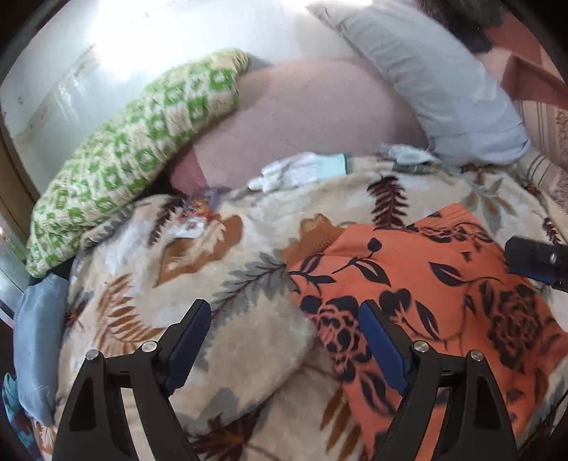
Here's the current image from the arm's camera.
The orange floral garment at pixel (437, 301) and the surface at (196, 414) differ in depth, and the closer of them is the orange floral garment at pixel (437, 301).
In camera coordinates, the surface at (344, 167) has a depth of 0.34 m.
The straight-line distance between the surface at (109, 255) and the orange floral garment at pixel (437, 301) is 0.50 m.
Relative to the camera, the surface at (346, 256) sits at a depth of 0.17 m.
